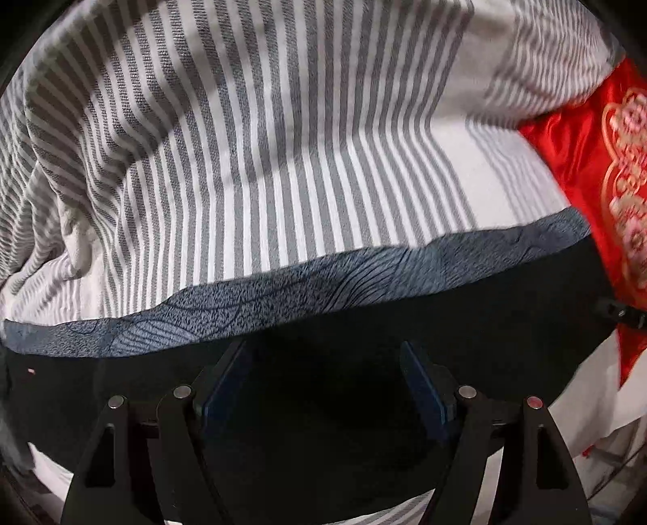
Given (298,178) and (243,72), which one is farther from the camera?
(298,178)

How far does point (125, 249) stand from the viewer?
18.6cm

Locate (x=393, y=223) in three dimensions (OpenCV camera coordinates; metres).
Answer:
(0.053, -0.040, 0.188)

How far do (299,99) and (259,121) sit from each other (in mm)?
35

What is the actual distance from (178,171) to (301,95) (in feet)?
0.394

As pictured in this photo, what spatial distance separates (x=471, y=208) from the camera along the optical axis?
7.57 inches

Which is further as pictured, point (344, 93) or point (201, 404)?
point (344, 93)

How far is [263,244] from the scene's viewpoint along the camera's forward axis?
185mm

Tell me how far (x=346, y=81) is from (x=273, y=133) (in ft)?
0.238

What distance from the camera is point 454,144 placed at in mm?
214

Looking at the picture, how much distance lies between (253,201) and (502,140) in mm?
303

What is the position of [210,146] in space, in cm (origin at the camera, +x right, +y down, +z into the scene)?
(-9.4, -10.5, 16.9)

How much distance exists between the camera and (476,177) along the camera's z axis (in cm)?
20.3

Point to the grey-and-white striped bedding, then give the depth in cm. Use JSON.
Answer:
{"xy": [263, 161], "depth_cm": 18.7}

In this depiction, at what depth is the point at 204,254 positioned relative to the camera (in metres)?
0.185

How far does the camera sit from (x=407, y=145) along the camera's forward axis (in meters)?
0.211

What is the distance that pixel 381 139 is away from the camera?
20.9 cm

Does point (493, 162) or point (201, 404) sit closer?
point (201, 404)
